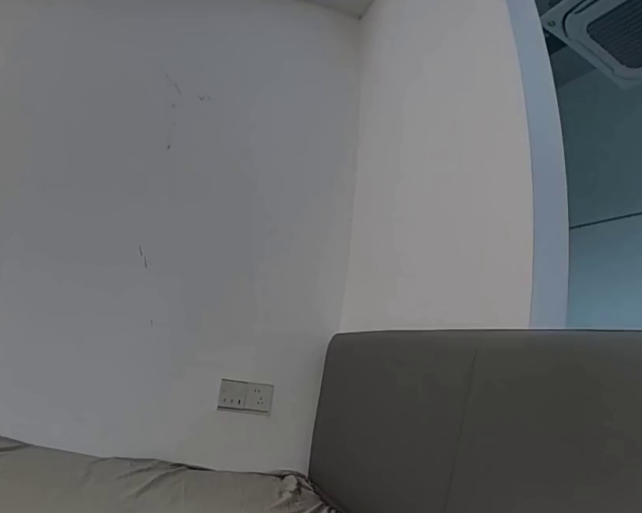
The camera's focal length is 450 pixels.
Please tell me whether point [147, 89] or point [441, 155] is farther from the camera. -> Comparing point [147, 89] with point [441, 155], the object at greater depth is point [147, 89].
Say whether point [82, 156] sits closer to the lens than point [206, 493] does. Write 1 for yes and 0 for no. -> 0
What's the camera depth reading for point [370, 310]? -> The camera's distance to point [370, 310] comes out to 1.36 m.
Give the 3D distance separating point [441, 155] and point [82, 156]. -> distance from point [441, 155] to point [82, 156] is roughly 1.09 m
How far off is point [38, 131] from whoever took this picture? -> The scene depth at point [38, 131] is 1.28 m.
